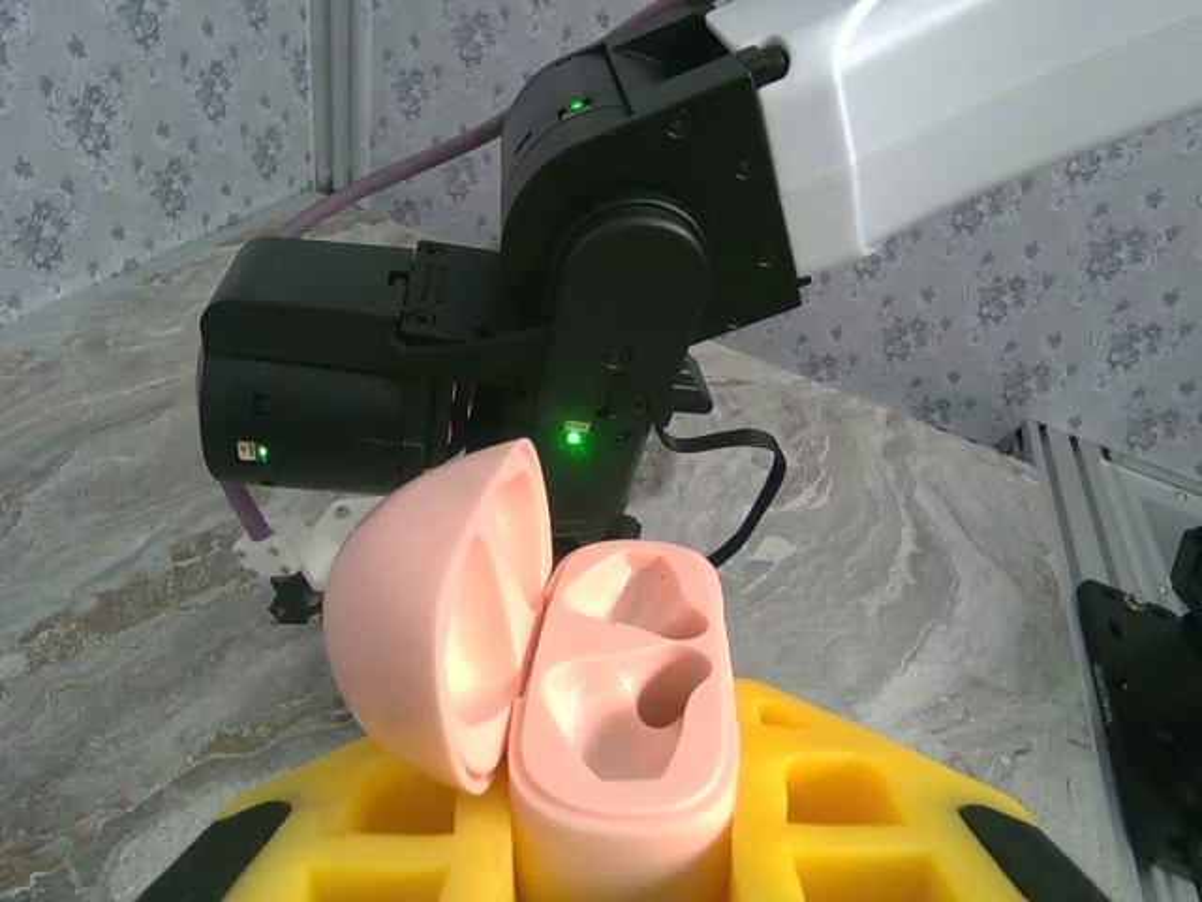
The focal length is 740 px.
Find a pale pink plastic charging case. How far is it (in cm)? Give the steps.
Position in the image: (620, 686)
Edge pixels: (333, 670), (731, 670)
Size in the image = 731 - 333 = 398 px
True size: about 3.8 cm
Depth = focal length * true size / size in the image = 740 * 3.8 / 398 = 7.1 cm
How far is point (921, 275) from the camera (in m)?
0.651
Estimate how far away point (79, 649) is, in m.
0.328
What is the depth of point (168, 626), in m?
0.346
